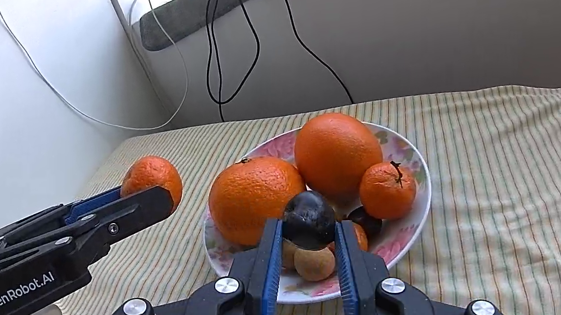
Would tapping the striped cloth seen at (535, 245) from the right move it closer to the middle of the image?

yes

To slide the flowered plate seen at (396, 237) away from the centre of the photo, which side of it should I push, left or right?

left

